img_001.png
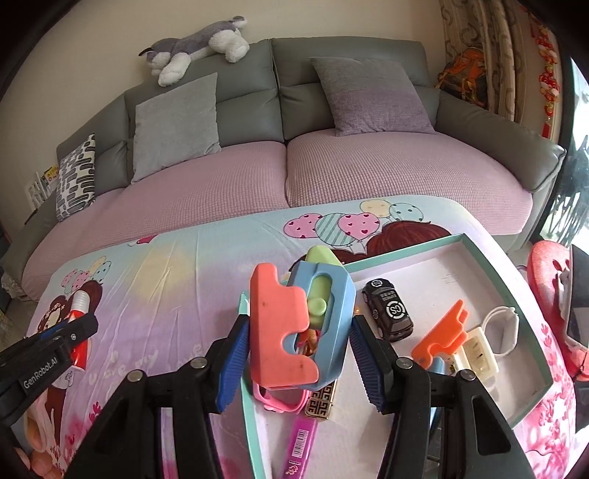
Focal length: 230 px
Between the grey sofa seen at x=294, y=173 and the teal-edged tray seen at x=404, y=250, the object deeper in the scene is the grey sofa.
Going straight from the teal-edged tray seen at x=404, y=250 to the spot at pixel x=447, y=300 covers 8 cm.
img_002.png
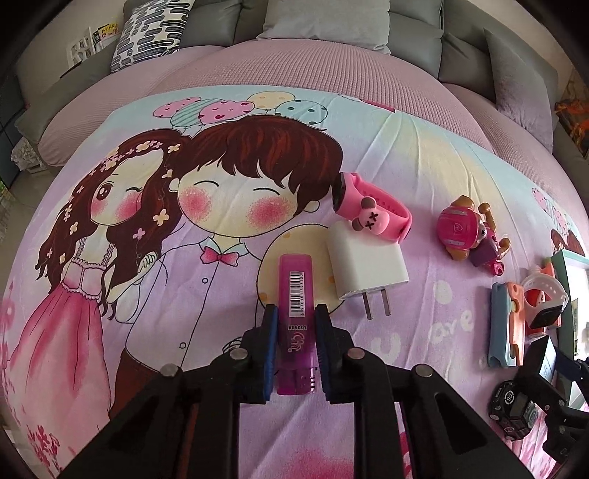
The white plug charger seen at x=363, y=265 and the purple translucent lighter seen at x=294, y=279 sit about 4 cm from each other.
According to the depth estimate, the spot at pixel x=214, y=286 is 13 cm from the camera.
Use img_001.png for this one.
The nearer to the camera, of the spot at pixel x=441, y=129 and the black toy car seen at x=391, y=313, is the black toy car seen at x=391, y=313.
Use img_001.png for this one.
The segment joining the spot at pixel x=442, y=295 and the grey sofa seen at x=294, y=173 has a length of 45 cm.
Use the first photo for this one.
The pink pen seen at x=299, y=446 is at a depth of 14 cm.
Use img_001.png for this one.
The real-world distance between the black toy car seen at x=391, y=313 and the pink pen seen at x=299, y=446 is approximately 14 cm.
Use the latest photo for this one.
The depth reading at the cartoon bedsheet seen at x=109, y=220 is 14 cm.
